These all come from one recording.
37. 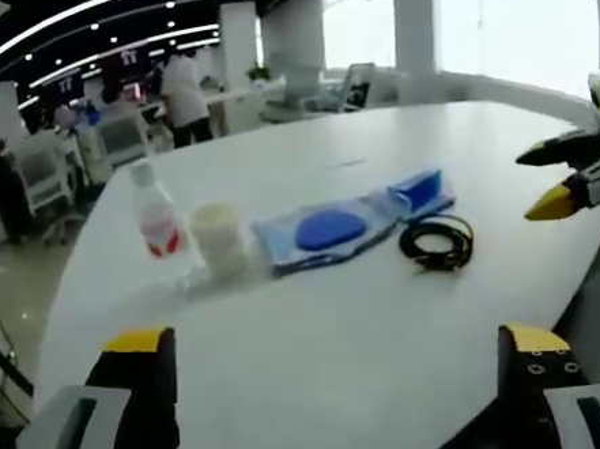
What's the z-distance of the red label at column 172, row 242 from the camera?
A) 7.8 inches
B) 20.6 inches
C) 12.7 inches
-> C)
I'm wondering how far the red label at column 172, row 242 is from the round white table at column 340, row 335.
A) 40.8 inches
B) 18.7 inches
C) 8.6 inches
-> C)
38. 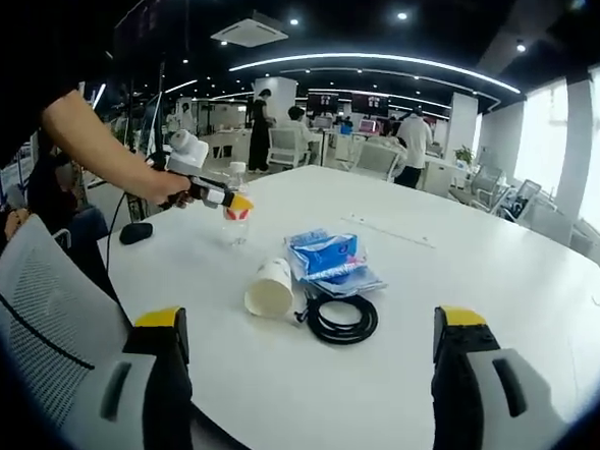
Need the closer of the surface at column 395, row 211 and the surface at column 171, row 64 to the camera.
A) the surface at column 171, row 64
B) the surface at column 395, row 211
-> B)
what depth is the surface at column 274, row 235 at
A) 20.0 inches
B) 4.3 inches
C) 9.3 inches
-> A)
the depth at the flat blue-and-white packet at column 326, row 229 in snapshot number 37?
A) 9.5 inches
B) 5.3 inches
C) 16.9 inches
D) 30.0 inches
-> C)
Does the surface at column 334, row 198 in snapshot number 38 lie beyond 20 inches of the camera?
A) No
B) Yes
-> B)
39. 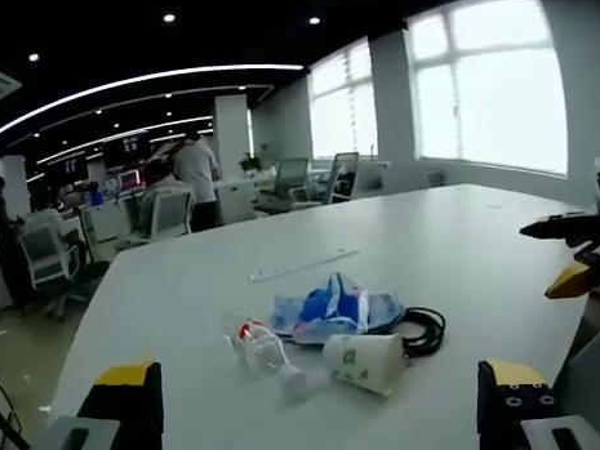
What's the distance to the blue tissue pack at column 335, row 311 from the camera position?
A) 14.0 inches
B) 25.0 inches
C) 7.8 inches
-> A)
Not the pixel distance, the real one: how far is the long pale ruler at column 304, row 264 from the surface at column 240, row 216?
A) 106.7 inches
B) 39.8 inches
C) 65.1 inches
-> A)
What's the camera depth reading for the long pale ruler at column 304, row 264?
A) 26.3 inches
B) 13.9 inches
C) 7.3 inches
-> A)
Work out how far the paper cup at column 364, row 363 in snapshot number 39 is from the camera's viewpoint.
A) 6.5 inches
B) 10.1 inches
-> B)
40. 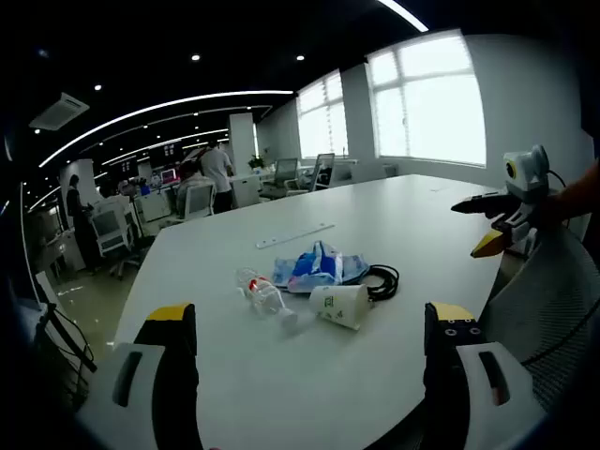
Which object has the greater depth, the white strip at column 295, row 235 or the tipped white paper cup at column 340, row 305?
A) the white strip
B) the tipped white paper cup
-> A)
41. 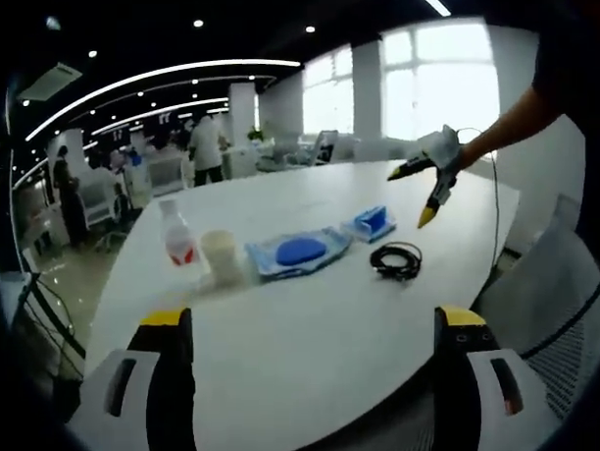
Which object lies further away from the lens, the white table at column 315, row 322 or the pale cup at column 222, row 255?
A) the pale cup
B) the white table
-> A)
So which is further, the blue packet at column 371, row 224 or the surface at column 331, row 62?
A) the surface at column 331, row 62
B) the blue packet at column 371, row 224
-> A)
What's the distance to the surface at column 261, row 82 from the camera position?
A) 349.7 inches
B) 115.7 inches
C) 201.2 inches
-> C)
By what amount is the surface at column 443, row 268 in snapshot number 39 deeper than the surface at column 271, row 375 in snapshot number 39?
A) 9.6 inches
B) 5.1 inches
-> A)
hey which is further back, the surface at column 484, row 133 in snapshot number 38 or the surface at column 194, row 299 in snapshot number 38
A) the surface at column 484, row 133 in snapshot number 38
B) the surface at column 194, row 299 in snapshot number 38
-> A)
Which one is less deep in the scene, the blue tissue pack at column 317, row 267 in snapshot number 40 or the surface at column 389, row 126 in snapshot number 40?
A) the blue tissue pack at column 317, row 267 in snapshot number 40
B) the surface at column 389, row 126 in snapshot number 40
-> A)
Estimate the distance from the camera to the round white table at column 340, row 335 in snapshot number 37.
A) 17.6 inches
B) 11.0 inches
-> B)
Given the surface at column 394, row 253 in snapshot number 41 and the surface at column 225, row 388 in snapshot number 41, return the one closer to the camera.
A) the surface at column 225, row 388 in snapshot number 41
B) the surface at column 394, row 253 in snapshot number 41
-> A)
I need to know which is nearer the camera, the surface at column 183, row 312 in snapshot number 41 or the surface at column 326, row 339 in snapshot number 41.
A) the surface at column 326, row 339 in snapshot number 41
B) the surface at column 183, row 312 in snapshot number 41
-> B)
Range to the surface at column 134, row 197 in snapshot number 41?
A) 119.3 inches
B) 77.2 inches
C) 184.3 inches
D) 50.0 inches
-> A)
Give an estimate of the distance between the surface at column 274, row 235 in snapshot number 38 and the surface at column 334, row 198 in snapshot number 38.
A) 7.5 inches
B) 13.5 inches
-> B)
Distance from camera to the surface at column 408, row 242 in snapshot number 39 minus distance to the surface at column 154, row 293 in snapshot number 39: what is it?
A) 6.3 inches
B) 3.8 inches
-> A)
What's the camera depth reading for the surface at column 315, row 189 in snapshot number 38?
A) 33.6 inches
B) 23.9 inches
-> A)
